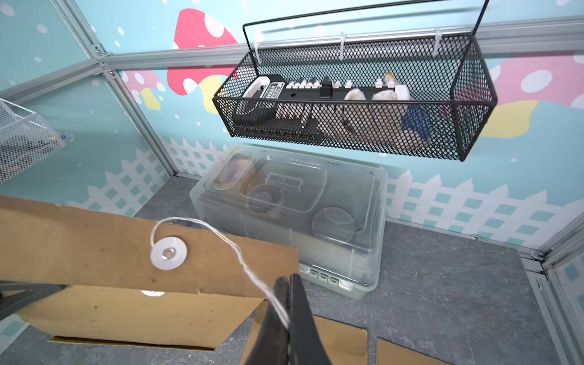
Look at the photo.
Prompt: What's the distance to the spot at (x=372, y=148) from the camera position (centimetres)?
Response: 31.1 cm

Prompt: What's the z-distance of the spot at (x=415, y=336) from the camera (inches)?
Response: 16.8 in

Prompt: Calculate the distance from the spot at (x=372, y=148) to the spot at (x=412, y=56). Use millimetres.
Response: 162 mm

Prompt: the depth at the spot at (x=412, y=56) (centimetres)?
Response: 33.3 cm

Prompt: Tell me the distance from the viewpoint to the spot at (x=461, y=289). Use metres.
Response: 0.472 m

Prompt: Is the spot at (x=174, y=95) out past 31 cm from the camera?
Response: yes

